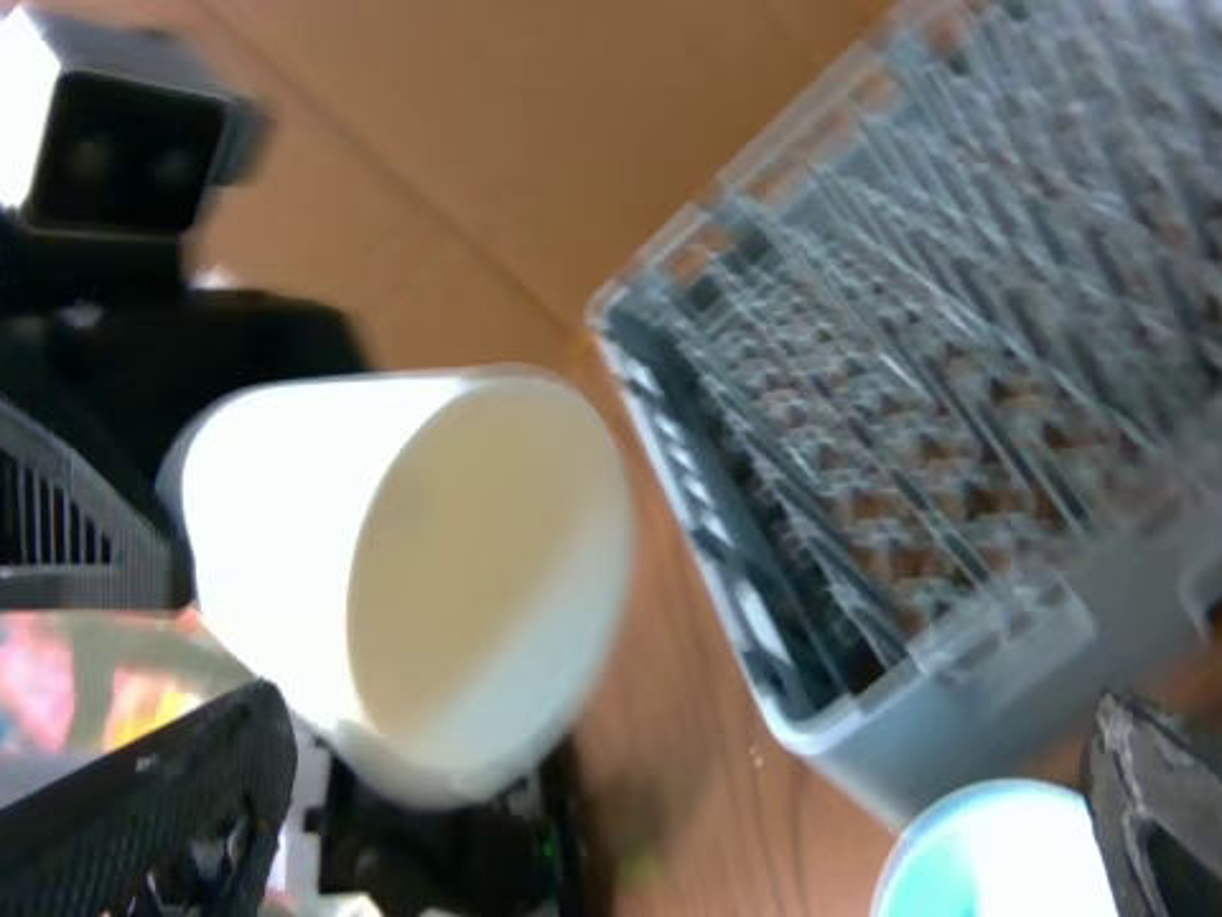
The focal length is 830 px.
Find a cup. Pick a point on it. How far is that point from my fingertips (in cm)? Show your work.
Where the fingertips would meet: at (675, 758), depth ≈ 9.5 cm
Cup: at (398, 505), depth ≈ 13.1 cm
Ahead = object depth − fingertip depth = 13.1 − 9.5 = 3.6 cm
Right of the fingertips ≈ -4.4 cm
Down from the fingertips ≈ -2.7 cm
Distance = √(ahead² + right² + down²) = √(3.6² + (-4.4)² + (-2.7)²) = 6.3 cm
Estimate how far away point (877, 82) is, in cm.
68.0
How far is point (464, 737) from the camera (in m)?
0.142
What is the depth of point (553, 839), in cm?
51.8
